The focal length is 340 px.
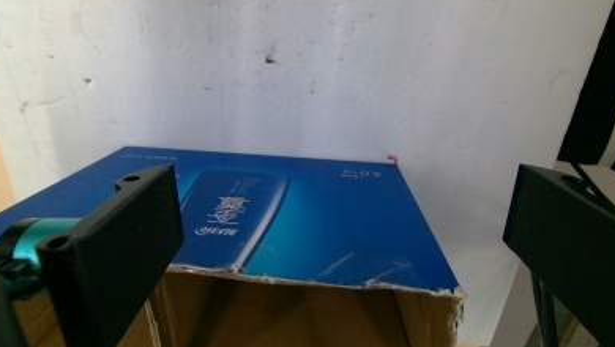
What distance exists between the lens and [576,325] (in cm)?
116.1

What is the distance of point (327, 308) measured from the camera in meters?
0.291

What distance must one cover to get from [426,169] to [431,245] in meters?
0.134

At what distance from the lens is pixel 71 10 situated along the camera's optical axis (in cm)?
26.9

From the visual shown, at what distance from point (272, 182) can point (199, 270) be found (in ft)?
0.342

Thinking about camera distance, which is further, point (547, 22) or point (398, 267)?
point (547, 22)

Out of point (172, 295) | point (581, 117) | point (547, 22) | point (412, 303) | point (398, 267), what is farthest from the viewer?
point (581, 117)

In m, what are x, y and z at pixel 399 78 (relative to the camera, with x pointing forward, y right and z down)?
(0.278, 0.076, -0.078)

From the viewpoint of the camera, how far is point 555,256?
0.081 m

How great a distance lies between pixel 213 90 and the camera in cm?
28.8

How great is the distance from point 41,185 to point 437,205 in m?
0.377

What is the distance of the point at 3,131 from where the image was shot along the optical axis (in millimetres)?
310

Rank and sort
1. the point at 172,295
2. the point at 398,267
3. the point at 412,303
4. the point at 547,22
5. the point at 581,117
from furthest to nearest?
the point at 581,117 → the point at 547,22 → the point at 412,303 → the point at 172,295 → the point at 398,267

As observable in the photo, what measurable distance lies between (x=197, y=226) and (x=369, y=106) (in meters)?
0.172

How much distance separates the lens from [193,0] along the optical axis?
0.862 feet

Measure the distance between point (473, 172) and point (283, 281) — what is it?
0.227 m

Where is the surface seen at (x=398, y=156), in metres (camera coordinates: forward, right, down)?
(0.304, 0.081, -0.015)

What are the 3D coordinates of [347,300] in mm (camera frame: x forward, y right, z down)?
(295, 35, 110)

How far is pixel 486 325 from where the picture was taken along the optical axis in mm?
375

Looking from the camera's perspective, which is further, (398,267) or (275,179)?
(275,179)

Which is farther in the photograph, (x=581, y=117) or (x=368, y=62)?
(x=581, y=117)

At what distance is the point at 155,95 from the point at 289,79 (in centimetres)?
11.5

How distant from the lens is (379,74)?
0.278 meters
